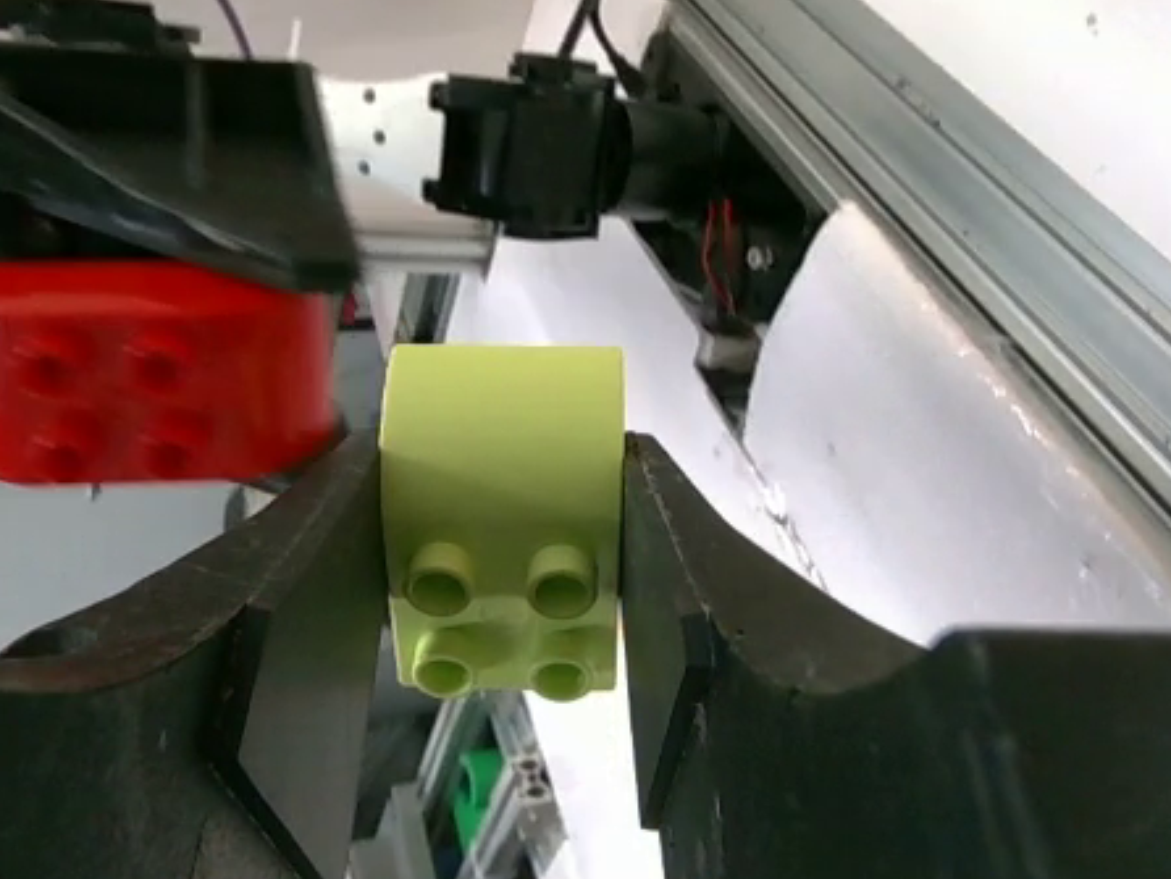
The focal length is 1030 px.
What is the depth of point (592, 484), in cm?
13.1
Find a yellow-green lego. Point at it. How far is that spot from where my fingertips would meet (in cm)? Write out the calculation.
Where the fingertips would meet: at (505, 450), depth ≈ 14.9 cm
Yellow-green lego: at (502, 436), depth ≈ 13.2 cm
Forward = object depth − fingertip depth = 13.2 − 14.9 = -1.7 cm
Right of the fingertips ≈ 0.0 cm
Down from the fingertips ≈ -0.4 cm
Straight-line distance = √(forward² + right² + down²) = √((-1.7)² + 0.0² + (-0.4)²) = 1.7 cm
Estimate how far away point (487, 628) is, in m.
0.14
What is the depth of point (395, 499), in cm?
13.3
